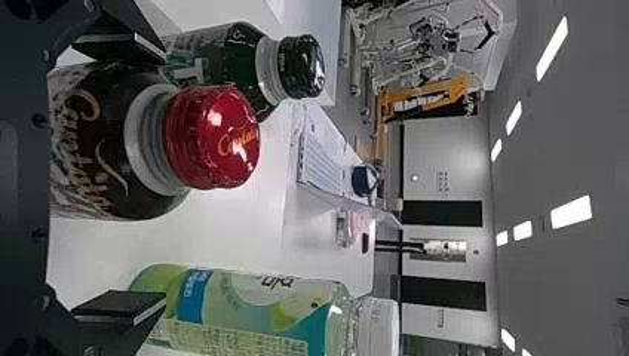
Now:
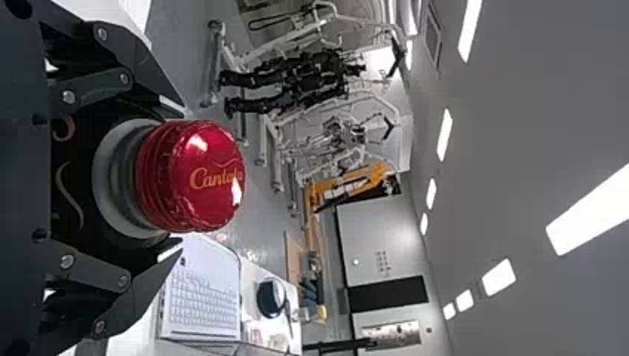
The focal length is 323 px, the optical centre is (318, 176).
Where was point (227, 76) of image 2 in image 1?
out of view
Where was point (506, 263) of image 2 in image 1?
[585, 199]
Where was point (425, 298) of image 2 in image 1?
[479, 223]
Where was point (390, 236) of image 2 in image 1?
[456, 158]
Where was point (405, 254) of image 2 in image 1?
[468, 178]
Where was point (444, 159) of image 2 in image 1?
[542, 77]
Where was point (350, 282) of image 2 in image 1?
[406, 196]
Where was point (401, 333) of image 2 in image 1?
[447, 249]
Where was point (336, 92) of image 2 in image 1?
out of view
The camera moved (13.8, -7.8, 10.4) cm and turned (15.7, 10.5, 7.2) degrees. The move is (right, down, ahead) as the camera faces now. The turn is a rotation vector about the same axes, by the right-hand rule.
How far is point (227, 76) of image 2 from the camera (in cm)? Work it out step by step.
In image 1: out of view, so can't triangulate
Depth ~ 277.9 cm
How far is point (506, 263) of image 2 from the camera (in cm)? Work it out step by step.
In image 1: (585, 199)
Lens distortion: small
Without the rotation = (585, 199) rotated by (-15.7, -10.5, -7.2) degrees = (512, 255)
Parallax in y = 255 - 263 = -8 px, too small to triangulate
Depth ~ 370.6 cm
